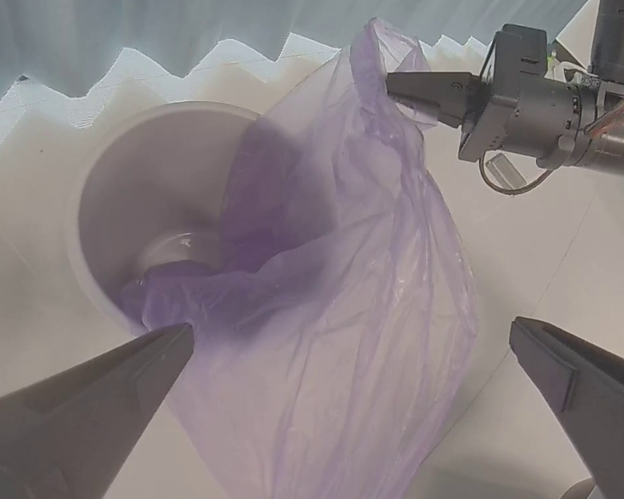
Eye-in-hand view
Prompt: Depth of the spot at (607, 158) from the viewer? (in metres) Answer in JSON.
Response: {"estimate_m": 0.168}

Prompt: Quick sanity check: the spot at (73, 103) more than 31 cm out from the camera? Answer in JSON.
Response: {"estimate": true}

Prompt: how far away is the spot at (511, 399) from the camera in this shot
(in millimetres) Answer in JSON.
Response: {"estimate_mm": 543}

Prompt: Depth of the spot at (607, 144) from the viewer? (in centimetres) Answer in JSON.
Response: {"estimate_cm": 16.2}

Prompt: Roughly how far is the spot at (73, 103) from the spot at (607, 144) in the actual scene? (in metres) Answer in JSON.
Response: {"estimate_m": 0.711}

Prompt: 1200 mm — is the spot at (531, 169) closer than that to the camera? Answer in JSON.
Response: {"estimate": true}

